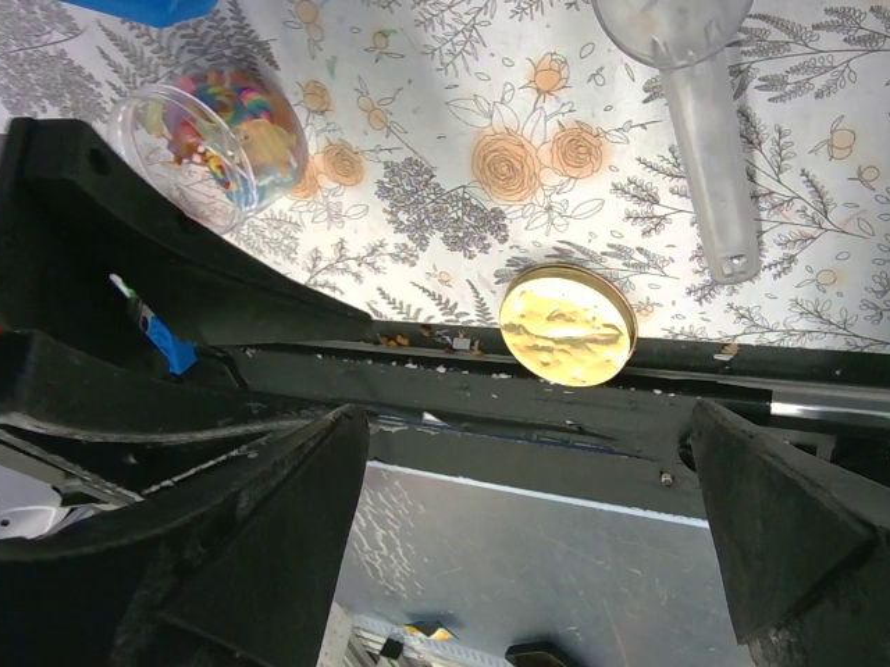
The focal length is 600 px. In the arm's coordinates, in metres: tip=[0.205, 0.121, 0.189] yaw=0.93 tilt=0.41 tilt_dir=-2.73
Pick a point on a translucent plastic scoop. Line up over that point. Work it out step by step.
Translucent plastic scoop: pixel (675, 34)
Going straight down, the gripper lands at: (669, 146)
Offset right in the image ≈ -0.004 m
Offset up in the image ≈ 0.049 m
Image right, in the arm's axes = (cos(yaw), sin(yaw)) = (cos(0.93), sin(0.93)) = (0.598, 0.802)
Image up, in the arm's axes = (-sin(yaw), cos(yaw)) = (-0.802, 0.598)
Move = offset right * image right + offset up * image up = -0.004 * (0.598, 0.802) + 0.049 * (-0.802, 0.598) = (-0.042, 0.026) m
New position = tip + move = (0.205, 0.121) + (-0.042, 0.026) = (0.163, 0.147) m
Distance to move = sqrt((-0.042)^2 + 0.026^2) = 0.049 m
Lined up to begin with (within 0.02 m)? 0.049 >= 0.02, so no
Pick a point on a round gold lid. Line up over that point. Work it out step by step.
Round gold lid: pixel (568, 318)
Going straight down, the gripper lands at: (669, 146)
Offset right in the image ≈ -0.044 m
Offset up in the image ≈ -0.106 m
Image right, in the arm's axes = (cos(yaw), sin(yaw)) = (cos(0.93), sin(0.93)) = (0.598, 0.802)
Image up, in the arm's axes = (-sin(yaw), cos(yaw)) = (-0.802, 0.598)
Move = offset right * image right + offset up * image up = -0.044 * (0.598, 0.802) + (-0.106) * (-0.802, 0.598) = (0.059, -0.099) m
New position = tip + move = (0.205, 0.121) + (0.059, -0.099) = (0.264, 0.022) m
Distance to move = sqrt(0.059^2 + (-0.099)^2) = 0.115 m
Lined up to begin with (within 0.02 m)? 0.115 >= 0.02, so no
